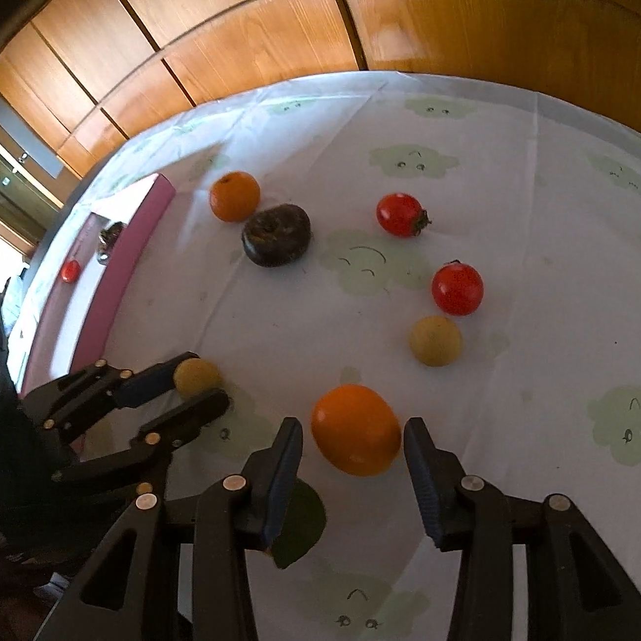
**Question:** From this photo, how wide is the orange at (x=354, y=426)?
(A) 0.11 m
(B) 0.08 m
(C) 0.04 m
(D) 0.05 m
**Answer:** (C)

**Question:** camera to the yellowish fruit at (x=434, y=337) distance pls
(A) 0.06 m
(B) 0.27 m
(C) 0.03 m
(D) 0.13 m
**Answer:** (D)

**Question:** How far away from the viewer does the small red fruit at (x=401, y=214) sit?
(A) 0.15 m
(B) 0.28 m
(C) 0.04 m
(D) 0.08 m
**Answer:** (A)

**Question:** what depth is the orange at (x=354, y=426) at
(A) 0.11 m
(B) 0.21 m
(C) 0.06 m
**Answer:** (A)

